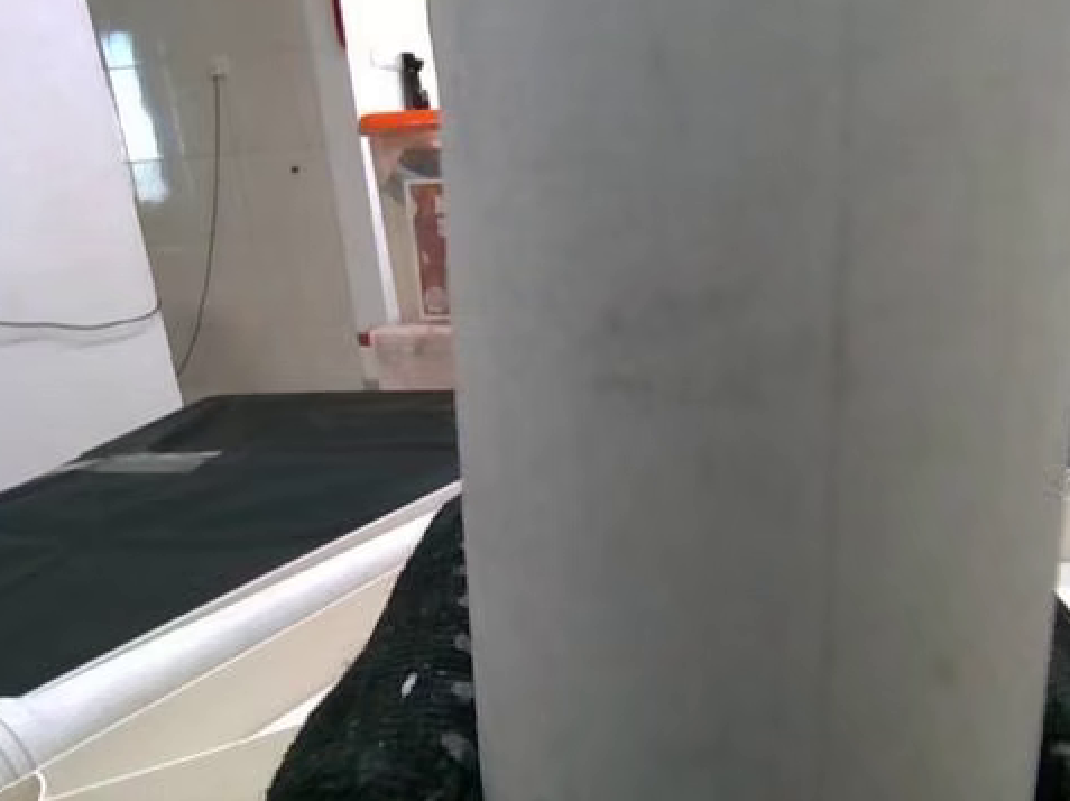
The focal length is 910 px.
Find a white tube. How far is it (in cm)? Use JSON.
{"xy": [775, 171], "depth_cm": 5.2}
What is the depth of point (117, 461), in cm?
77.8
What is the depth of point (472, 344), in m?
0.061
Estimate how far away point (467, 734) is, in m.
0.063
